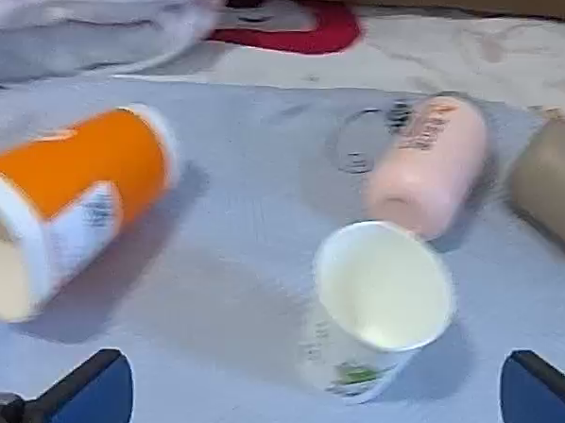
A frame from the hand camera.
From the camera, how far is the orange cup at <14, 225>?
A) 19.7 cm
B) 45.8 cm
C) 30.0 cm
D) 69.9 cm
C) 30.0 cm
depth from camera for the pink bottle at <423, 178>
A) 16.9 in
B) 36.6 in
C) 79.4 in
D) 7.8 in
A) 16.9 in
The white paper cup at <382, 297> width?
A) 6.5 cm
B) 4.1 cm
A) 6.5 cm
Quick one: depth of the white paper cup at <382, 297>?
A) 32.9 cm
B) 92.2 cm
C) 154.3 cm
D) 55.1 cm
A) 32.9 cm
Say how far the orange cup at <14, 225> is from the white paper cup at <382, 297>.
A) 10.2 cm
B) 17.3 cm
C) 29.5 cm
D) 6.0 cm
B) 17.3 cm
